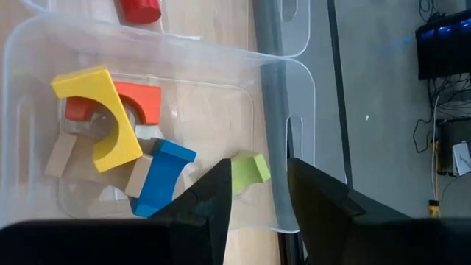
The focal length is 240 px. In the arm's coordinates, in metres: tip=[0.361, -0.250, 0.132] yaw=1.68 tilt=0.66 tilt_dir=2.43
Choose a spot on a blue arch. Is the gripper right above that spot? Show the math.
Blue arch: pixel (158, 177)
Where the gripper would land: (187, 163)
Offset right in the image ≈ -0.021 m
Offset up in the image ≈ -0.011 m
Image right, in the arm's axes = (cos(yaw), sin(yaw)) = (cos(1.68), sin(1.68)) = (-0.109, 0.994)
Image up, in the arm's axes = (-sin(yaw), cos(yaw)) = (-0.994, -0.109)
Move = offset right × image right + offset up × image up = -0.021 × (-0.109, 0.994) + (-0.011) × (-0.994, -0.109) = (0.013, -0.020) m
Target = tip + move = (0.361, -0.250) + (0.013, -0.020) = (0.374, -0.270) m
Length of the move = √(0.013² + (-0.020)²) = 0.024 m
Lined up (within 0.02 m)? 0.024 ≥ 0.02, so no
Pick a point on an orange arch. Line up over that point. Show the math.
Orange arch: pixel (140, 99)
Where the gripper would land: (187, 163)
Offset right in the image ≈ -0.039 m
Offset up in the image ≈ 0.049 m
Image right, in the arm's axes = (cos(yaw), sin(yaw)) = (cos(1.68), sin(1.68)) = (-0.109, 0.994)
Image up, in the arm's axes = (-sin(yaw), cos(yaw)) = (-0.994, -0.109)
Move = offset right × image right + offset up × image up = -0.039 × (-0.109, 0.994) + 0.049 × (-0.994, -0.109) = (-0.044, -0.044) m
Target = tip + move = (0.361, -0.250) + (-0.044, -0.044) = (0.317, -0.294) m
Length of the move = √((-0.044)² + (-0.044)²) = 0.062 m
Already lined up (within 0.02 m)? 0.062 ≥ 0.02, so no
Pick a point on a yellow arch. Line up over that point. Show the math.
Yellow arch: pixel (123, 127)
Where the gripper would land: (187, 163)
Offset right in the image ≈ -0.051 m
Offset up in the image ≈ 0.025 m
Image right, in the arm's axes = (cos(yaw), sin(yaw)) = (cos(1.68), sin(1.68)) = (-0.109, 0.994)
Image up, in the arm's axes = (-sin(yaw), cos(yaw)) = (-0.994, -0.109)
Move = offset right × image right + offset up × image up = -0.051 × (-0.109, 0.994) + 0.025 × (-0.994, -0.109) = (-0.019, -0.053) m
Target = tip + move = (0.361, -0.250) + (-0.019, -0.053) = (0.342, -0.303) m
Length of the move = √((-0.019)² + (-0.053)²) = 0.056 m
Already lined up (within 0.02 m)? 0.056 ≥ 0.02, so no
